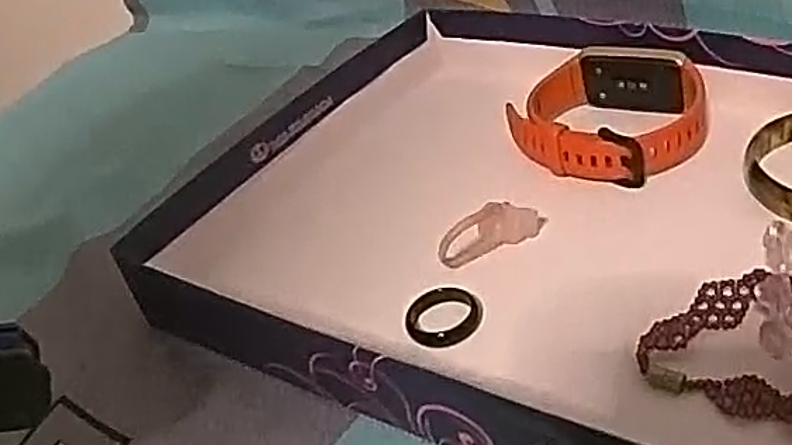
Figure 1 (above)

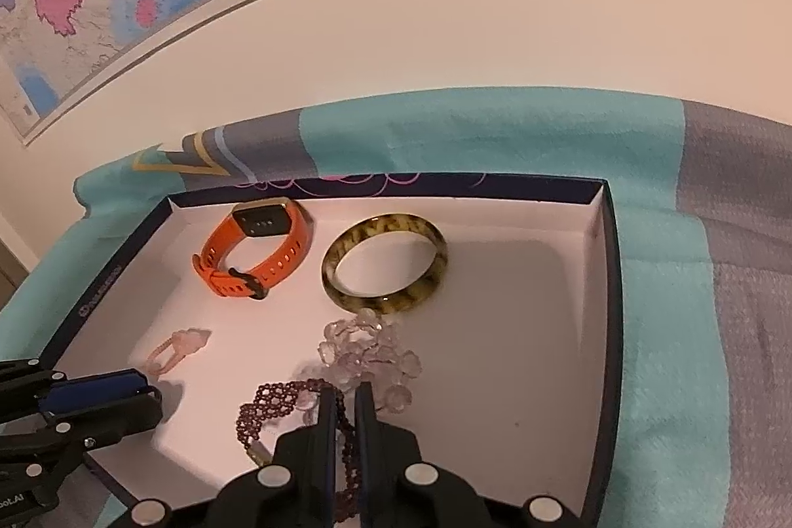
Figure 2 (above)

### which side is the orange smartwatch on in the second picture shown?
Left.

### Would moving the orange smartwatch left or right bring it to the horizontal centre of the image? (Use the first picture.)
Left.

